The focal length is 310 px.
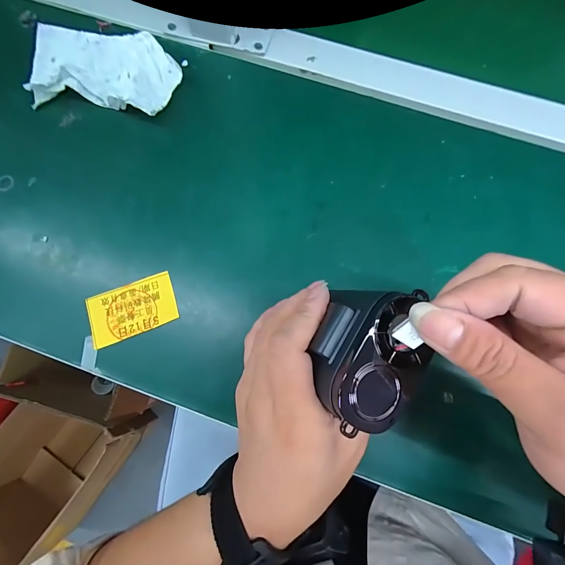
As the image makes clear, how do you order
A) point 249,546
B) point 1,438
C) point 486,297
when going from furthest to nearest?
point 1,438 → point 249,546 → point 486,297

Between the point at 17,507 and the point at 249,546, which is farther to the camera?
the point at 17,507

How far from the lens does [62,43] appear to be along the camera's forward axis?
0.272m

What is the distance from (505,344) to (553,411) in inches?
0.98

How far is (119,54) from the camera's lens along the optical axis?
0.263m

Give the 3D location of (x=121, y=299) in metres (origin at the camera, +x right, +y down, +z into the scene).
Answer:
(-0.121, 0.013, 0.235)

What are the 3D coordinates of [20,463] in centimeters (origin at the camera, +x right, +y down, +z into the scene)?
(-71.8, 49.5, 84.9)

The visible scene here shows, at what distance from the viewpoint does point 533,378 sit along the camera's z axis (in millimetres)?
110

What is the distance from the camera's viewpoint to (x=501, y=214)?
25.0 cm

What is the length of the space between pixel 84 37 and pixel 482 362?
39.5 centimetres

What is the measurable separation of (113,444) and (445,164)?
823 mm

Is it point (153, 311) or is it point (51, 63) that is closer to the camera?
point (153, 311)

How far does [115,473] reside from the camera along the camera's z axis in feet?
2.697

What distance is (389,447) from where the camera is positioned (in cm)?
21.9

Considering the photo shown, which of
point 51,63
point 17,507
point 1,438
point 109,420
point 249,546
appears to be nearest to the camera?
point 249,546

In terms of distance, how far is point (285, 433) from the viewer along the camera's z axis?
0.487 ft

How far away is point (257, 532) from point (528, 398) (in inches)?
6.11

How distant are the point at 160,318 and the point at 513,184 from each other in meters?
0.301

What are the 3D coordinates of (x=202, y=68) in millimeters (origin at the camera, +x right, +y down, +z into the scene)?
(-73, -193, 281)

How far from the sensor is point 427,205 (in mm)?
255

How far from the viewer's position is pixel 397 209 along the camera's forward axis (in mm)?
255

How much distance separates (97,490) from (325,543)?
2.750ft

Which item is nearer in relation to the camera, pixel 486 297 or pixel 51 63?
pixel 486 297
